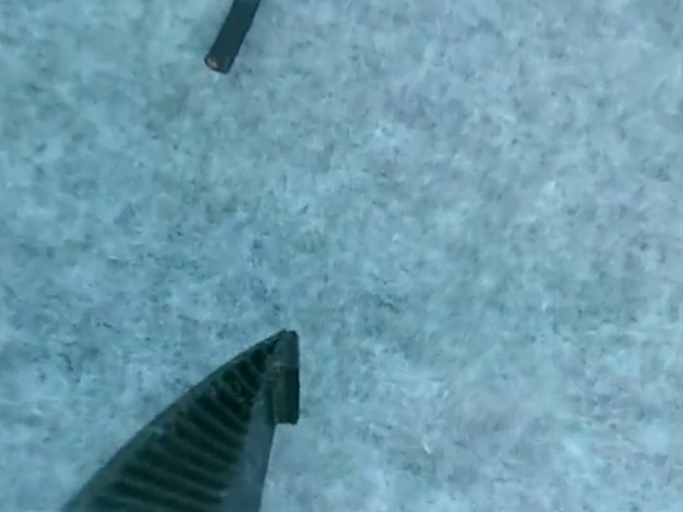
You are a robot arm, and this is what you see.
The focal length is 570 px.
How much distance lies between the surface at (29, 251) and the surface at (95, 273), point to point?
0.6 in

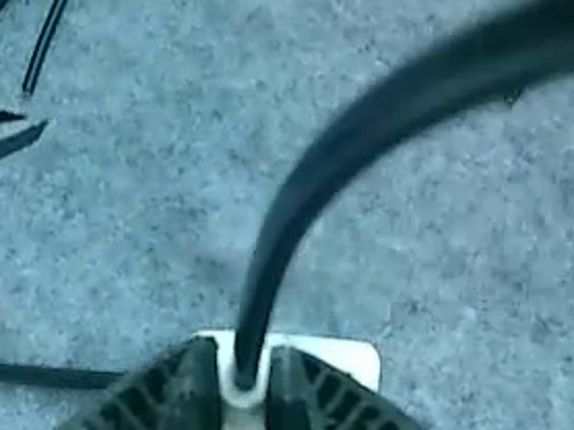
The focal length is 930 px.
How much distance lies between the surface at (395, 424) and the surface at (469, 323), point to point?
5.8 in

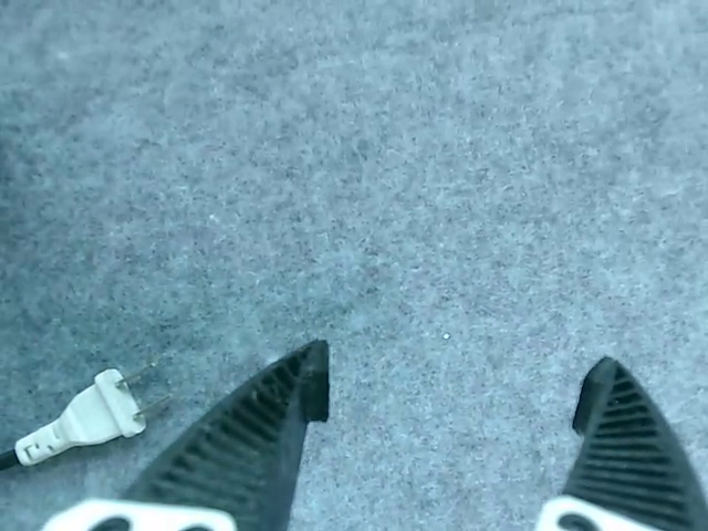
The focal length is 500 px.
How much distance lies between the surface at (425, 144) and the surface at (585, 166), point to point?
2.6 in

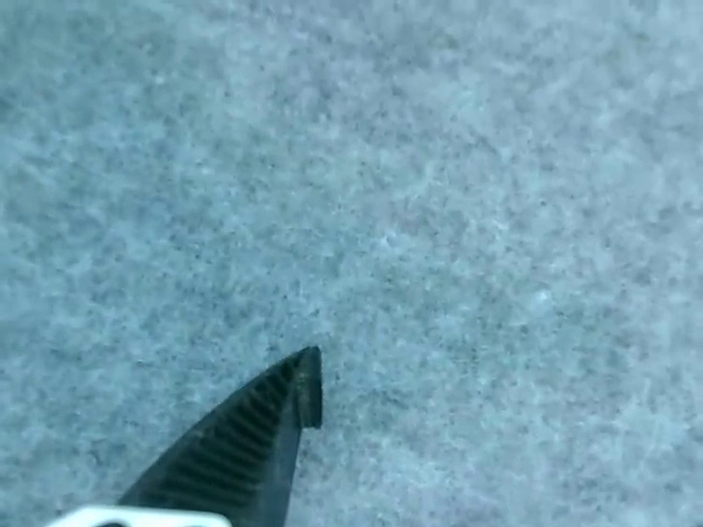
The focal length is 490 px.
How much distance lies between the surface at (309, 437) and the surface at (282, 259), point to point?
1.7 in

